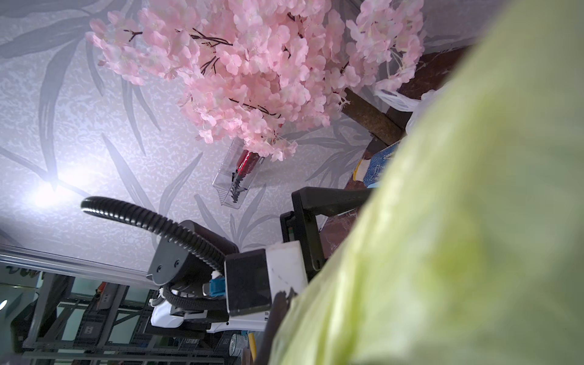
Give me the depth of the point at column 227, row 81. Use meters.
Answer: It's about 0.409 meters away.
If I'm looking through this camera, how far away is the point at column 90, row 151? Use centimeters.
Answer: 54.0 centimeters.
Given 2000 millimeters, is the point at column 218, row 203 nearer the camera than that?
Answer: Yes
